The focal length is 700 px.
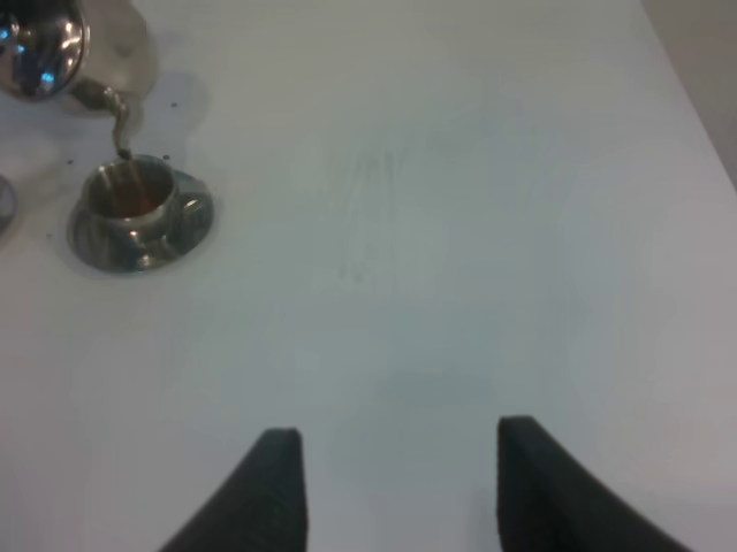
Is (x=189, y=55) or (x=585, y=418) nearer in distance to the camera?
(x=585, y=418)

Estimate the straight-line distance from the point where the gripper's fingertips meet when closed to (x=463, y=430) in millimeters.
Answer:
294

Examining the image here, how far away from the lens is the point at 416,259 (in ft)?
1.573

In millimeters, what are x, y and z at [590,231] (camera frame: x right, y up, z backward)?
(155, 32, -498)

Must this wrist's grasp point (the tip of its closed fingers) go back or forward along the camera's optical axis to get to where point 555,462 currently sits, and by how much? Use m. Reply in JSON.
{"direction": "back", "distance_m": 0.022}

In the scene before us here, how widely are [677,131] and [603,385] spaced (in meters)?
0.253

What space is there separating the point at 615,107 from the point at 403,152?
185 millimetres

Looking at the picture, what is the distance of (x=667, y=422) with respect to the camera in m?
0.410

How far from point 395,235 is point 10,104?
0.328m

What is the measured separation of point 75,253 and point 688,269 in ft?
1.351

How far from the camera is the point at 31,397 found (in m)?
0.410

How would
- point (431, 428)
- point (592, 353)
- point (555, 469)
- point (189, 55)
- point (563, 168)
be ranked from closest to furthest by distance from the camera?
point (555, 469) → point (431, 428) → point (592, 353) → point (563, 168) → point (189, 55)

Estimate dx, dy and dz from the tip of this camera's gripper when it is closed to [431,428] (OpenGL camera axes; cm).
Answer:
(3.2, -5.7, -28.4)

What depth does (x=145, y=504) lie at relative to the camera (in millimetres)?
374

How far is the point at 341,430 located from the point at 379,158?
0.745 feet

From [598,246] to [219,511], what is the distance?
0.441 m

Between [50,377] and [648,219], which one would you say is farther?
[648,219]

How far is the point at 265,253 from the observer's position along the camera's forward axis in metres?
0.480

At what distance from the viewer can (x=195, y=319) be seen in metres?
0.446

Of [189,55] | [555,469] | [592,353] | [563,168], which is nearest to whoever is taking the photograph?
[555,469]

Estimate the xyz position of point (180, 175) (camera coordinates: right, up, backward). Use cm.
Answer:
(-13.6, 7.3, -50.1)

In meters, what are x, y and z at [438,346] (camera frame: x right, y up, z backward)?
(0.042, -0.044, -0.437)

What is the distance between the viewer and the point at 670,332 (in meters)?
0.448

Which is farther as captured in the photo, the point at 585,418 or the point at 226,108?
the point at 226,108

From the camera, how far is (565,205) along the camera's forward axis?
20.20 inches

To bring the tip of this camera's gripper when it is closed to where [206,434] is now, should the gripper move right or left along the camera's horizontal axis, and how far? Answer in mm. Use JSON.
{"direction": "left", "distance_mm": 96}

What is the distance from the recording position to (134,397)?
41.2 cm
